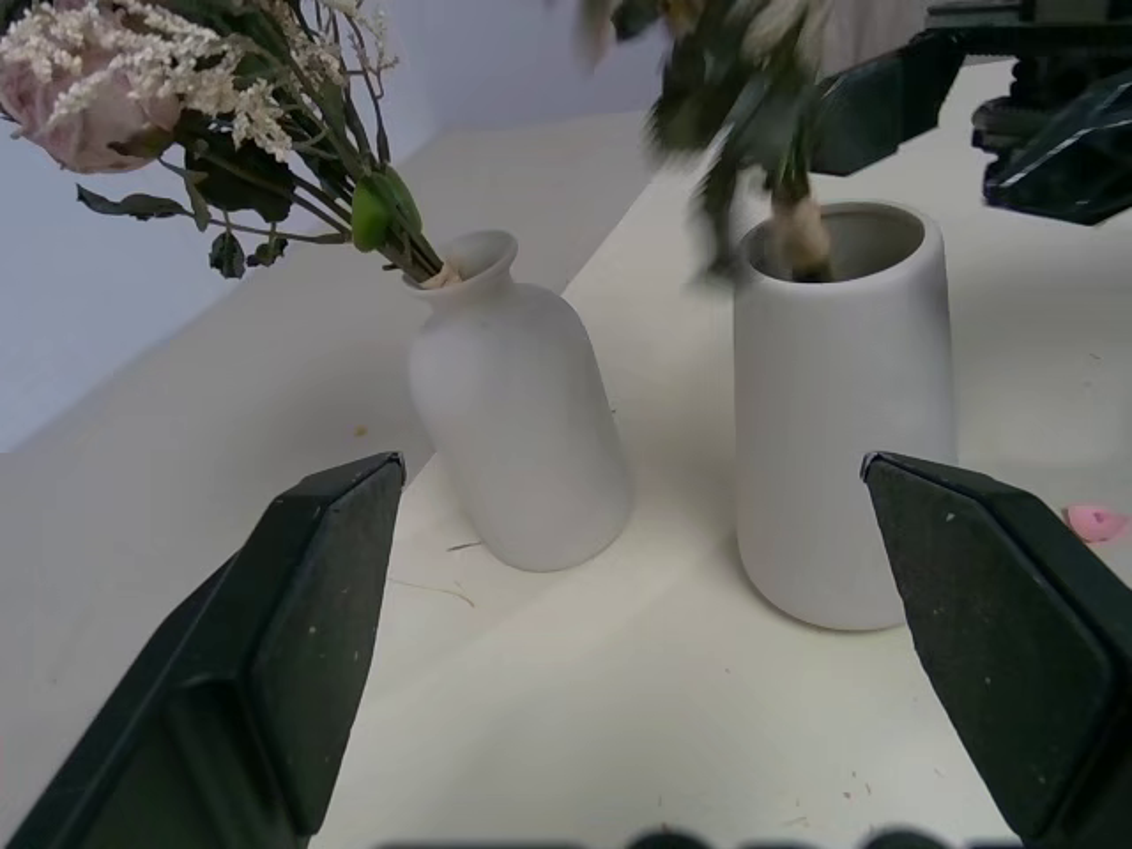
| the bottle vase at (515, 425) length estimate | 15 cm. |
| width across the bottle vase at (515, 425) | 7 cm. |
| which nearer the wide vase at (835, 425) vs the bottle vase at (515, 425) | The wide vase. |
